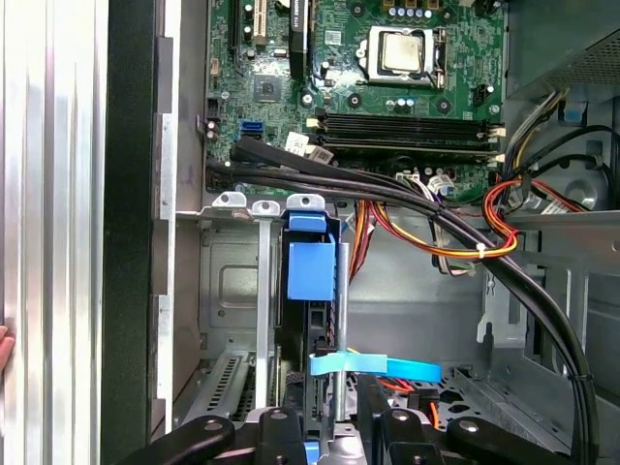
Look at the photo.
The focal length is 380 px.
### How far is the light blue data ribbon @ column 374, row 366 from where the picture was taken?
16.7 cm

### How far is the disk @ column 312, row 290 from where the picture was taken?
17.3 cm

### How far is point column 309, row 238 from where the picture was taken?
17.6 cm

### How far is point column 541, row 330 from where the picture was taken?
33.0 cm

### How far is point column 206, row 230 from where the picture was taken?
32.2 cm

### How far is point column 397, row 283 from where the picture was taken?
33.5 cm

